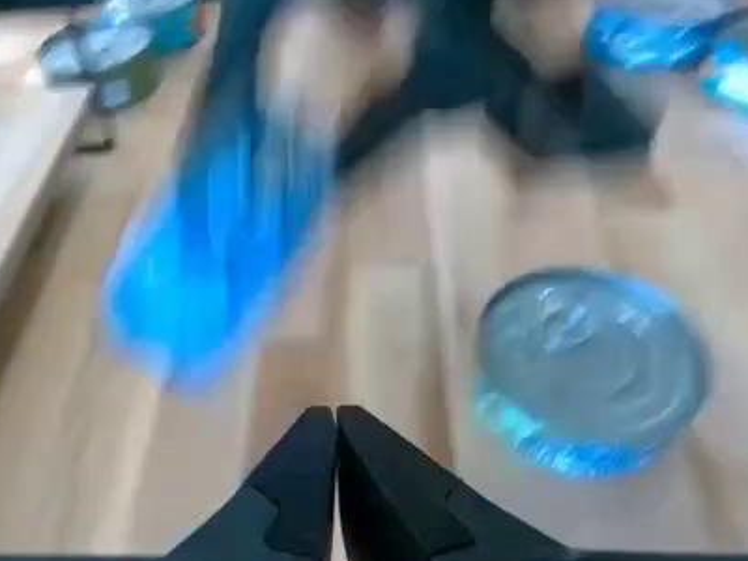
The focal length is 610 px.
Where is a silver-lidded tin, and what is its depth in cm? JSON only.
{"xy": [593, 359], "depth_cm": 23.7}
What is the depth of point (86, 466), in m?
0.260
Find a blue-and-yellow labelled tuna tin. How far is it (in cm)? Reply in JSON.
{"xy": [651, 27], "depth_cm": 40.4}
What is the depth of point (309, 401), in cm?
27.1
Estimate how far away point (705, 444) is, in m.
0.242
